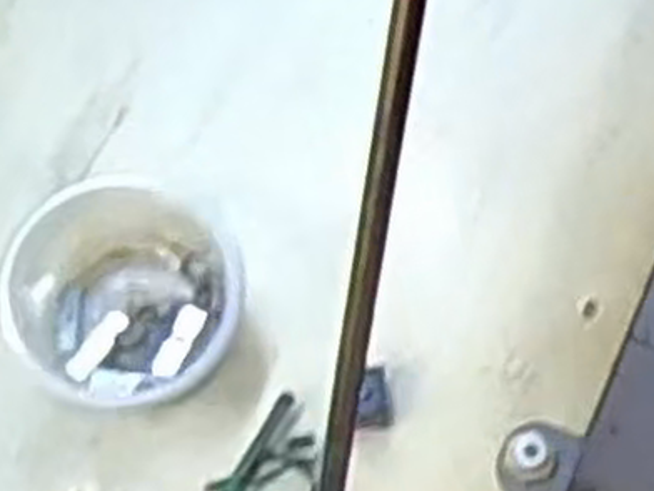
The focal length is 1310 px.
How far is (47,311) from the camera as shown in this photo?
0.462m

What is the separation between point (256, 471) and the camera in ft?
1.466

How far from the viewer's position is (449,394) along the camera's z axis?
0.457 m

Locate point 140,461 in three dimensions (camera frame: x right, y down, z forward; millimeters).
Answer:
(-64, 75, 452)

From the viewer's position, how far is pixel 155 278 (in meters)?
0.470

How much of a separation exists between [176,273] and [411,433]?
10.1 centimetres

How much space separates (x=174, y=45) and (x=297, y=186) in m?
0.078

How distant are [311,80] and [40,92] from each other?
0.103m

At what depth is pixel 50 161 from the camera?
50.0cm

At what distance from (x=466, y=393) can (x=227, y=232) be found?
0.345 feet

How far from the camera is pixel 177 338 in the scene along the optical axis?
0.464m

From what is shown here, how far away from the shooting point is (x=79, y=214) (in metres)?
0.446

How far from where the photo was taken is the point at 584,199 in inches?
18.87

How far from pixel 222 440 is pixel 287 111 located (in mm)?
133

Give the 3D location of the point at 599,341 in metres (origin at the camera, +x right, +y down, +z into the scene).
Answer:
(0.098, 0.034, 0.463)

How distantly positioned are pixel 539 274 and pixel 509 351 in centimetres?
3.1

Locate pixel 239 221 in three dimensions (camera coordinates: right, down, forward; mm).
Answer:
(-32, -9, 484)

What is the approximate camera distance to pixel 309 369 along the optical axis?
17.76 inches
